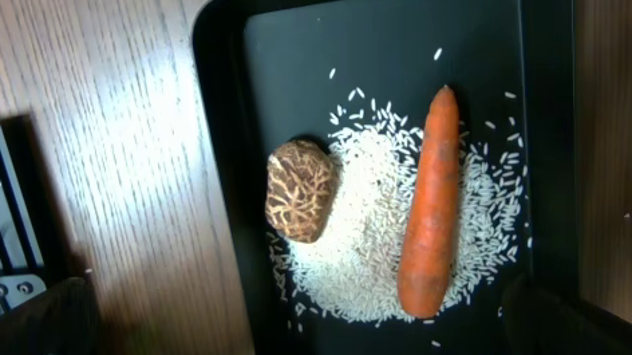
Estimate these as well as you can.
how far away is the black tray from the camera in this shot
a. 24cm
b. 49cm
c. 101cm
a
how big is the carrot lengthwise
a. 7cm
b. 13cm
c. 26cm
b
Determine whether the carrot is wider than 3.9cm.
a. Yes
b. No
b
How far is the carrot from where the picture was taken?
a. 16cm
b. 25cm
b
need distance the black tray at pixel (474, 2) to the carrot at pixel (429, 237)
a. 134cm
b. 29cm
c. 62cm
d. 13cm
d
